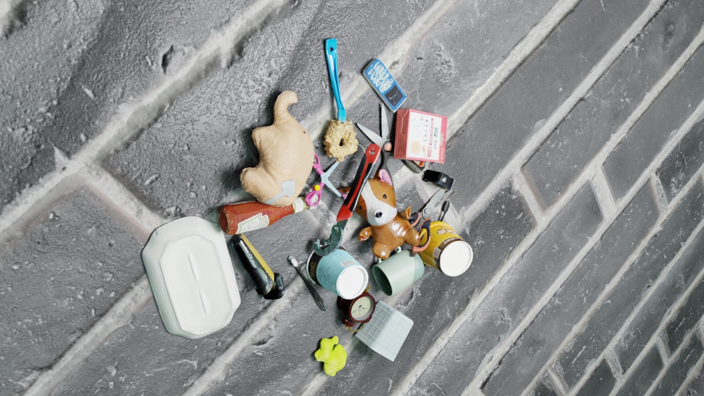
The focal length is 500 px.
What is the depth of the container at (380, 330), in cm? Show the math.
Edges: (397, 310), (372, 350)
True size across the view ≈ 11.9 cm
Size in pixels = sqrt((397 - 372)^2 + (350 - 310)^2) = 47 px
Distance = focal length * true size / size in pixels = 500 * 11.9 / 47 = 126.6 cm
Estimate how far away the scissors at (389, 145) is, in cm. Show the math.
Edges: (379, 105), (426, 165)
True size across the view ≈ 17.8 cm
Size in pixels = sqrt((426 - 379)^2 + (165 - 105)^2) = 76 px
Distance = focal length * true size / size in pixels = 500 * 17.8 / 76 = 117.1 cm
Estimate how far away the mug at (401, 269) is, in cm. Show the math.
Edges: (376, 283), (421, 258)
True size across the view ≈ 12.6 cm
Size in pixels = sqrt((421 - 376)^2 + (283 - 258)^2) = 51 px
Distance = focal length * true size / size in pixels = 500 * 12.6 / 51 = 123.5 cm
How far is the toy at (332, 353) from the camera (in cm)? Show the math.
Edges: (321, 339), (340, 369)
True size across the view ≈ 8.8 cm
Size in pixels = sqrt((340 - 321)^2 + (369 - 339)^2) = 36 px
Distance = focal length * true size / size in pixels = 500 * 8.8 / 36 = 122.2 cm
